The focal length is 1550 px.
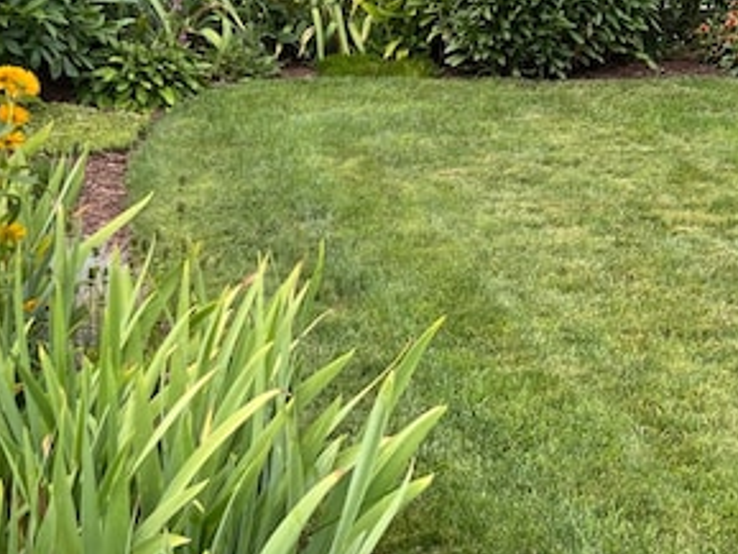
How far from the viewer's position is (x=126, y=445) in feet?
7.63

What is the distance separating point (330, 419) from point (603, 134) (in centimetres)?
375

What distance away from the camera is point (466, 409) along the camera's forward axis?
3865 mm

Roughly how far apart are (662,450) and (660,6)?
415 centimetres

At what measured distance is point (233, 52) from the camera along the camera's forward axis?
23.4ft

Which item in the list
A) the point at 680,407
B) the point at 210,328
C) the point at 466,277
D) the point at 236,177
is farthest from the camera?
the point at 236,177

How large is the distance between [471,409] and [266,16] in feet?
13.1

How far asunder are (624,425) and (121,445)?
181 cm

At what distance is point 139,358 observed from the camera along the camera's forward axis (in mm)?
2861

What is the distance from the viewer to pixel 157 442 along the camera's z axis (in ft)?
7.95

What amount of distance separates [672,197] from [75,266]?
9.55ft

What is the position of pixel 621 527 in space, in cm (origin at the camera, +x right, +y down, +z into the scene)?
(53, 53, 335)

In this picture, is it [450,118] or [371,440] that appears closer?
[371,440]

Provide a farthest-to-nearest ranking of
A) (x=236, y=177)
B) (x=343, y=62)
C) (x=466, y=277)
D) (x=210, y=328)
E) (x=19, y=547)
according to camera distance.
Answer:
(x=343, y=62)
(x=236, y=177)
(x=466, y=277)
(x=210, y=328)
(x=19, y=547)

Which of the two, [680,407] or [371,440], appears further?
[680,407]

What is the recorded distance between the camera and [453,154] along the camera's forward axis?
6006 mm

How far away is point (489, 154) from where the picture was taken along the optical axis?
6001 mm

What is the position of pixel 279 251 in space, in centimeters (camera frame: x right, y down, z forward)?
(-28, -8, 492)

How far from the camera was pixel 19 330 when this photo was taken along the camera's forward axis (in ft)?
8.85

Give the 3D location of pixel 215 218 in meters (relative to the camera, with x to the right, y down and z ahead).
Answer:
(-0.51, -0.20, 5.20)

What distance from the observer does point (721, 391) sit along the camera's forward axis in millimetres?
4012

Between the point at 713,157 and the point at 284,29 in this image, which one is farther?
the point at 284,29

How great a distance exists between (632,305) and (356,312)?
0.81 meters
